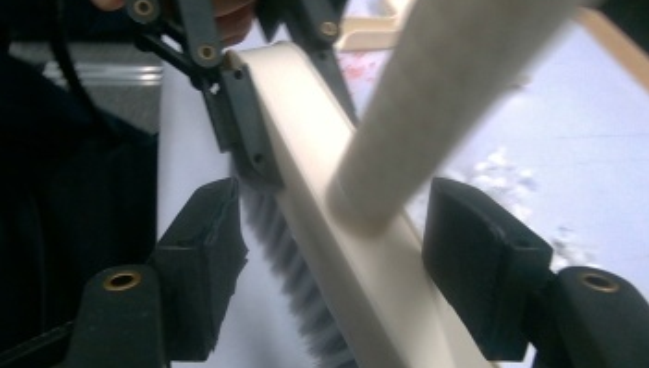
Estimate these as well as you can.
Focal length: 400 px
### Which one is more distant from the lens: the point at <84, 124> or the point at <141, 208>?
the point at <84, 124>

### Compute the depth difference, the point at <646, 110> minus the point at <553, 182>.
9 centimeters

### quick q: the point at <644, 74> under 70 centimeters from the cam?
yes

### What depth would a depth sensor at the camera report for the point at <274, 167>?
12 centimeters

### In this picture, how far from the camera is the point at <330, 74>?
14 centimeters

